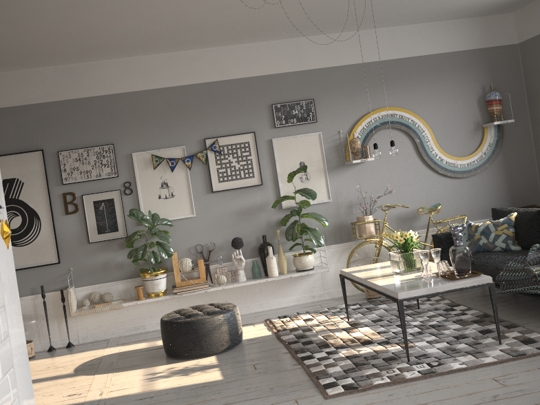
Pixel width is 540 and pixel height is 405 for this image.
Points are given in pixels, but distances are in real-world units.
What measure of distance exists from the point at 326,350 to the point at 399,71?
3.68m

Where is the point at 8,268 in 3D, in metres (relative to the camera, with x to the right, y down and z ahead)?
(-1.09, 0.27, 2.51)

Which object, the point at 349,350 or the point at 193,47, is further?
the point at 193,47

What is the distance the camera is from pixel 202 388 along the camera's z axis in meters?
4.47

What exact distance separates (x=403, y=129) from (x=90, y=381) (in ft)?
14.3

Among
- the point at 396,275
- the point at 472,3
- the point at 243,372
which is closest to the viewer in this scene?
the point at 243,372

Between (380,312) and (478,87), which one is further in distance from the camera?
(478,87)

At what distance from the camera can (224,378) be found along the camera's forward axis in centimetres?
461

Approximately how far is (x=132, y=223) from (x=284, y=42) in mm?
2664

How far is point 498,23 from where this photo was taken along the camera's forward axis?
289 inches

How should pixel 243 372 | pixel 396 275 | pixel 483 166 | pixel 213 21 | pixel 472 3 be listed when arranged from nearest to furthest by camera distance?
pixel 243 372
pixel 396 275
pixel 213 21
pixel 472 3
pixel 483 166

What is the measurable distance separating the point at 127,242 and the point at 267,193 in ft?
5.41

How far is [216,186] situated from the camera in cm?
676

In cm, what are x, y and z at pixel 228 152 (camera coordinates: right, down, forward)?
(-47, -56, 679)

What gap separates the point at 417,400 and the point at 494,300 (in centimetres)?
115

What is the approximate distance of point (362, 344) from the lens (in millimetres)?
4939

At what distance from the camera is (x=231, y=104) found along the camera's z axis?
6812 mm

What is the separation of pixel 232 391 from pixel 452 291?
1.70m

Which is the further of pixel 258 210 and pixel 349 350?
pixel 258 210

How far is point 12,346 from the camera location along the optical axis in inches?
94.7

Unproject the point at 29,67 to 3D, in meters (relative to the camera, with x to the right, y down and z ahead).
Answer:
(-2.55, -1.44, 6.36)

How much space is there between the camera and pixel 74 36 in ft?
18.0

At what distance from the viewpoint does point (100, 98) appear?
6.57m
